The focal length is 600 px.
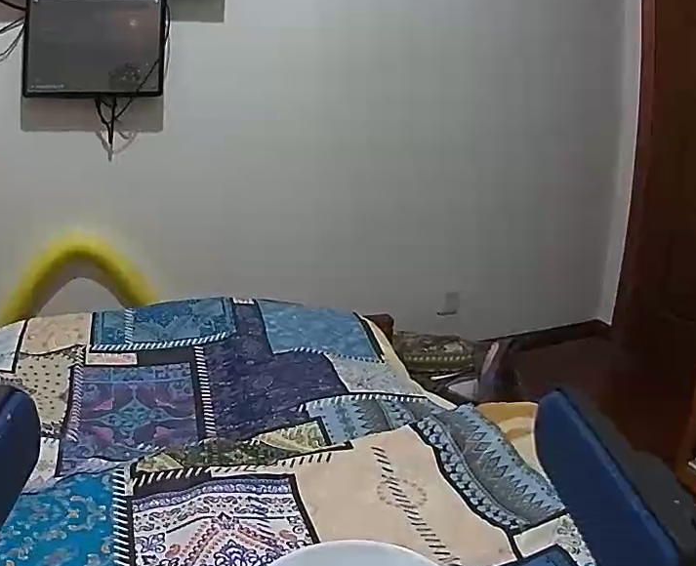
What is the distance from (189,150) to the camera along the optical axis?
168.8 cm

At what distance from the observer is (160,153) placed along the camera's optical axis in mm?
1656

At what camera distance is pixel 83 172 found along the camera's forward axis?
1581 mm

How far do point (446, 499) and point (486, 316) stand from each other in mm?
1784

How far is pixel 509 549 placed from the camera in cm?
51.3

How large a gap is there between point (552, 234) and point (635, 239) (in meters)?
0.40

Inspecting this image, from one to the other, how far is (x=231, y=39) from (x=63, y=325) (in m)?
1.03

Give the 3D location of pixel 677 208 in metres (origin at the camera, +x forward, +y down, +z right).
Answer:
(2.111, -0.261, 1.316)

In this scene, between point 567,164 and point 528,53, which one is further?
point 567,164

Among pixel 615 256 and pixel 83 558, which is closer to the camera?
pixel 83 558

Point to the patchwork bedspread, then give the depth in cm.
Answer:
[84, 537], 49.3 cm

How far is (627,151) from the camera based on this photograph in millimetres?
2347

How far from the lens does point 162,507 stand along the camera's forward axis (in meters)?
0.55

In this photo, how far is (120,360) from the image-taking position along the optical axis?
94.8 cm

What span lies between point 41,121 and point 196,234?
579 millimetres

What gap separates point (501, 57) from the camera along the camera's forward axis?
2015 millimetres

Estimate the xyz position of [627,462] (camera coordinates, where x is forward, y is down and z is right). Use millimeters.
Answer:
(97, 33, 51)

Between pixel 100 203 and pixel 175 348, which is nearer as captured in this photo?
pixel 175 348
